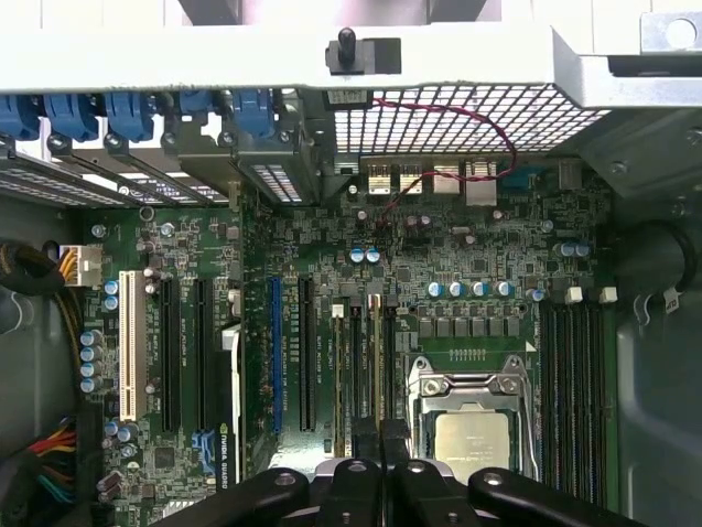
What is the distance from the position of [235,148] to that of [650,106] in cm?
13.3

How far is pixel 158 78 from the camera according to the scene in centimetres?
11.3

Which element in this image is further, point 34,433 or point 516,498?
point 34,433

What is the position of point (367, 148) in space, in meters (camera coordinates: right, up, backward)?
(0.008, 0.057, -0.219)

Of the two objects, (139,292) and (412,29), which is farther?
(139,292)

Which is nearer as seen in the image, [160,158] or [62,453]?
[160,158]

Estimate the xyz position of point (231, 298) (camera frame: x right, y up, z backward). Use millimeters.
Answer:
(-54, -16, -198)

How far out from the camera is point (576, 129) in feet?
0.64

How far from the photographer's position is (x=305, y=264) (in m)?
0.26

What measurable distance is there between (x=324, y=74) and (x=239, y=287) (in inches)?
4.12

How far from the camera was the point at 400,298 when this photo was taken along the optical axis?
10.35 inches

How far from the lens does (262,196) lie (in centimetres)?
22.5

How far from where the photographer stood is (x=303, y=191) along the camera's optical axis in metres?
0.22

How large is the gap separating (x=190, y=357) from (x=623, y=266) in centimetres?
26.4

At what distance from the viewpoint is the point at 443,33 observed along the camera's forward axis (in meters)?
0.11

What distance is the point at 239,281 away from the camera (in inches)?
7.67

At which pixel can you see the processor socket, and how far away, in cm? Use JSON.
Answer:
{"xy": [467, 434], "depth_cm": 25.2}

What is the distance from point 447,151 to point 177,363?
196mm
